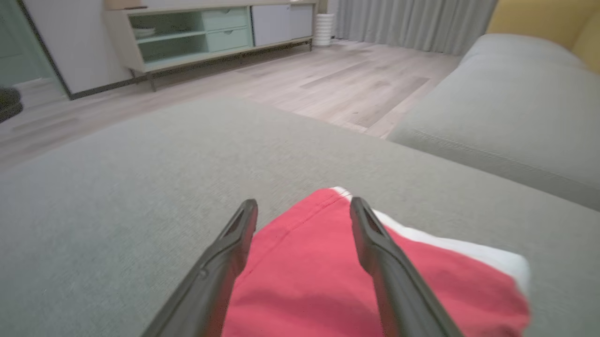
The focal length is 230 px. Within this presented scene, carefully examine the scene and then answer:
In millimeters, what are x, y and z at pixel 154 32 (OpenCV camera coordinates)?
(-1053, -1121, 1623)

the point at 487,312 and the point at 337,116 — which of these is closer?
the point at 487,312

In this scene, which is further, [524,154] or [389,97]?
[389,97]

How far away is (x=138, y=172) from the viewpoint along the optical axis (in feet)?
0.957

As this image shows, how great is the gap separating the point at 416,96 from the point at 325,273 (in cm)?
178.5

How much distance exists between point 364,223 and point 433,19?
3.720m

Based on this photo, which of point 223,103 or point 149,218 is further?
point 223,103

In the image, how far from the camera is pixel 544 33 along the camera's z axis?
1699 millimetres

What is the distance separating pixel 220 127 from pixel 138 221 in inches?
8.24

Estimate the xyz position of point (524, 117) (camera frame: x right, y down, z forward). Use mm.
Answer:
(462, -144, 456)

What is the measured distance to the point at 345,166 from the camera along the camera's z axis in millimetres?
290

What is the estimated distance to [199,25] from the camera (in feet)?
5.689

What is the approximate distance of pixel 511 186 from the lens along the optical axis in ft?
0.897

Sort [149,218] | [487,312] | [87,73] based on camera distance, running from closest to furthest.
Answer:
[487,312]
[149,218]
[87,73]

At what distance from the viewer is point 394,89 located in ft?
5.578

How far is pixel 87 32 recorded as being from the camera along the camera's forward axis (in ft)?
4.792

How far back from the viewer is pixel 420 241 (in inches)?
6.10

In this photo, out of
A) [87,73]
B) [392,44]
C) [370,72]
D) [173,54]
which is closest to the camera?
[87,73]

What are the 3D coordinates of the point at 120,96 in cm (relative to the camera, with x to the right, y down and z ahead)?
(-128.0, -64.9, 160.5)

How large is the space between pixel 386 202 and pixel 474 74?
0.778 meters

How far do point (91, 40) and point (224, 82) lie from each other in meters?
0.900

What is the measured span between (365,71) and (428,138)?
6.345ft

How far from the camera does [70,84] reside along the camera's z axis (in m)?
1.509
